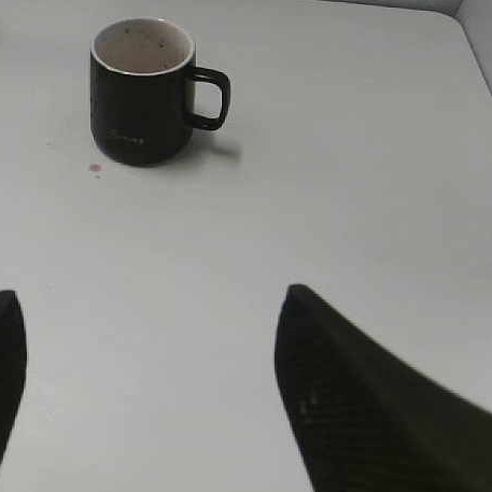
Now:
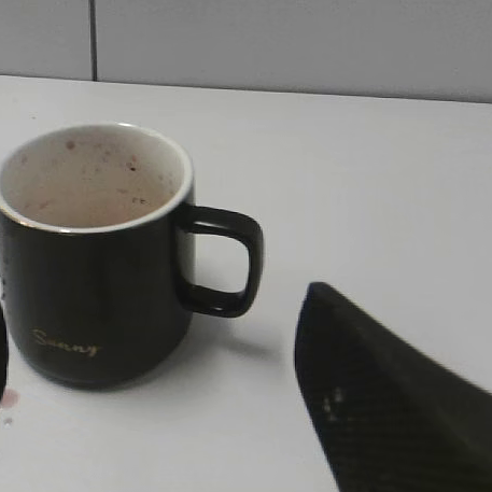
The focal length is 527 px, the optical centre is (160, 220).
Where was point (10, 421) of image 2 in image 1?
[97, 177]
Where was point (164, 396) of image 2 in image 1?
[175, 171]
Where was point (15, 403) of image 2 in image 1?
[100, 170]
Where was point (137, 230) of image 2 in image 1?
[166, 76]
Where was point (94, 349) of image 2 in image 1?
[141, 140]
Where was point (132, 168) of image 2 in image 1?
[161, 45]
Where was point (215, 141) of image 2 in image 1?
[215, 29]
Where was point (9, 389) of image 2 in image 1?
[94, 164]
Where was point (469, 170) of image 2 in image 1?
[384, 54]
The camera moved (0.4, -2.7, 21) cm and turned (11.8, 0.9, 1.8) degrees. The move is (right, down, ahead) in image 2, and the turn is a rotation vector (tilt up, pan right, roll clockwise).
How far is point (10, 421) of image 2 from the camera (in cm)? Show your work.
Match in image 1: (97, 177)
Lens distortion: small
Without the rotation = (97, 177) rotated by (-11.8, -0.9, -1.8) degrees = (89, 288)
Parallax in y = 288 - 421 = -133 px
Pixels from centre = 288 - 220 = 68 px
Depth = (focal length * move down - pixels from centre * move ahead) / parallax = (527 * (-2.7) - 68 * 21) / (-133) = (-1422.9 - 1428) / (-133) = -2850.9 / (-133) = 21.4 cm
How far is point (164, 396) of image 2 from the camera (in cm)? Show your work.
Match in image 1: (175, 171)
Lens distortion: small
Without the rotation = (175, 171) rotated by (-11.8, -0.9, -1.8) degrees = (167, 280)
Parallax in y = 280 - 396 = -116 px
Pixels from centre = 280 - 220 = 60 px
Depth = (focal length * move down - pixels from centre * move ahead) / parallax = (527 * (-2.7) - 60 * 21) / (-116) = (-1422.9 - 1260) / (-116) = -2682.9 / (-116) = 23.1 cm
